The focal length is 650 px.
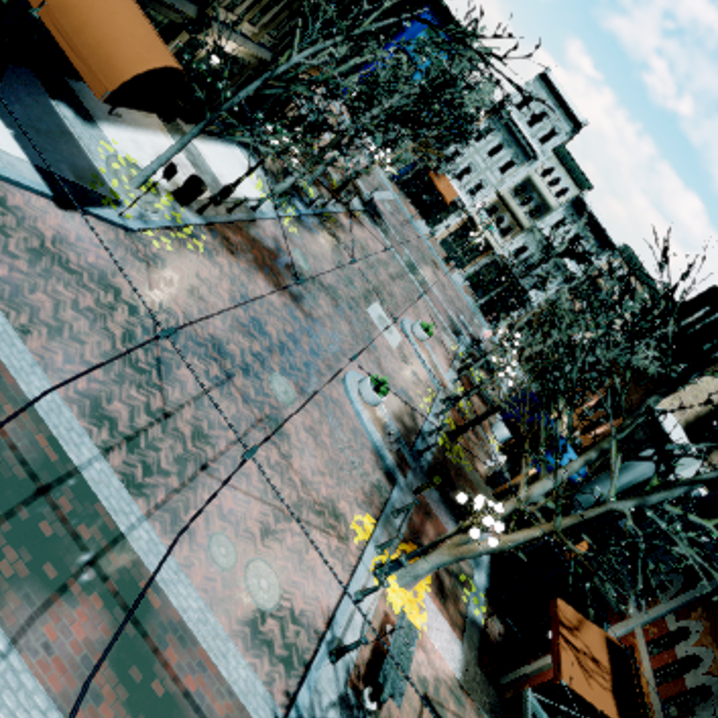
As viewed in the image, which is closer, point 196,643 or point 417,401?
point 196,643

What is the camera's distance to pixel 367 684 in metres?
14.0

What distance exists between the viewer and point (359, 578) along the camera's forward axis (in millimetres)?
15770

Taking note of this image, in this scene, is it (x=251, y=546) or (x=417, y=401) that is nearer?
(x=251, y=546)

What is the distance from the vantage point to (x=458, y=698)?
1661cm

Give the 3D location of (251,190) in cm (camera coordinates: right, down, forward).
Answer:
(-402, -639, 2404)

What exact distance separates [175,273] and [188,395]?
3.91 m

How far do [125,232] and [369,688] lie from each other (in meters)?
11.6

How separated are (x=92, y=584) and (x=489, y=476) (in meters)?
20.2

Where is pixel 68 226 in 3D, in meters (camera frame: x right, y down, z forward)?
(-6.32, -2.92, 14.09)

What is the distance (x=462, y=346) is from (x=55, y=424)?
97.4 ft

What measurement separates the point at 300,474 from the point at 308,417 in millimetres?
2295

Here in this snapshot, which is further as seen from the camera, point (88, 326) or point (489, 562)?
point (489, 562)

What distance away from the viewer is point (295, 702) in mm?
11965

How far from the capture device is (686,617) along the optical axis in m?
16.6

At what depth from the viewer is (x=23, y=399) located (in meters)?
10.7

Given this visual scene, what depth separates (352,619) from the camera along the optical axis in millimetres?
14717

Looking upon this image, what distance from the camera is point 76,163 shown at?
15392 mm

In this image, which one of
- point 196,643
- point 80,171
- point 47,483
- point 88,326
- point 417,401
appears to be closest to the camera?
point 47,483

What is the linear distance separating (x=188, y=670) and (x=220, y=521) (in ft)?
9.75

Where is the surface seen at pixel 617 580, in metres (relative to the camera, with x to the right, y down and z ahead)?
(7.66, 6.48, 19.69)

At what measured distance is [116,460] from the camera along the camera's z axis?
1171 centimetres

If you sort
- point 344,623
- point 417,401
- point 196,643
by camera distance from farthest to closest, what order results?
point 417,401 > point 344,623 > point 196,643
